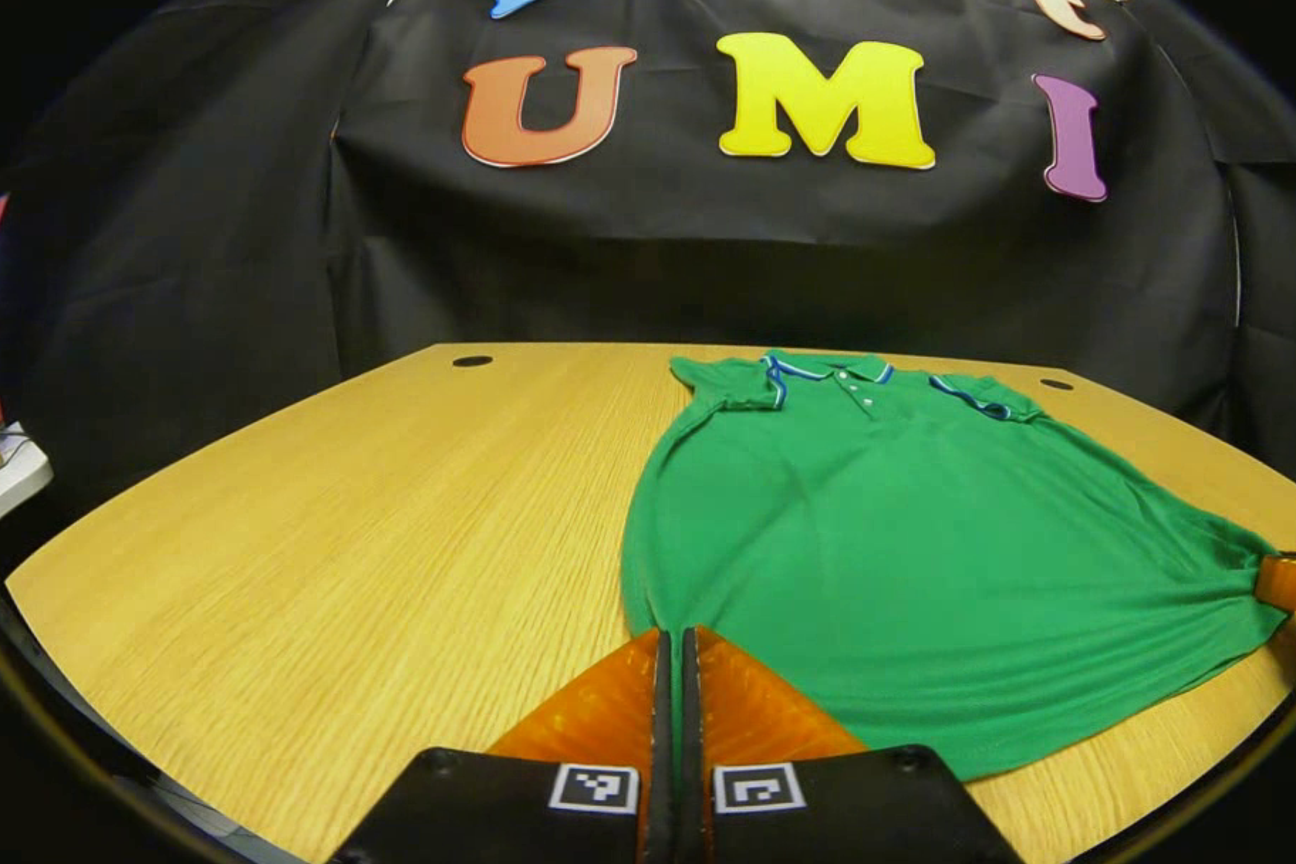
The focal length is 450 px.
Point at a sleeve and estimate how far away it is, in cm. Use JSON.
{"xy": [733, 384], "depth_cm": 42.6}
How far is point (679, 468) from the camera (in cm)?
28.9
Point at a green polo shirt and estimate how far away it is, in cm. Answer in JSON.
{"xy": [886, 523], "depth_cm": 23.0}
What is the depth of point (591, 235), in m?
0.583
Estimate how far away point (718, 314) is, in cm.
62.1
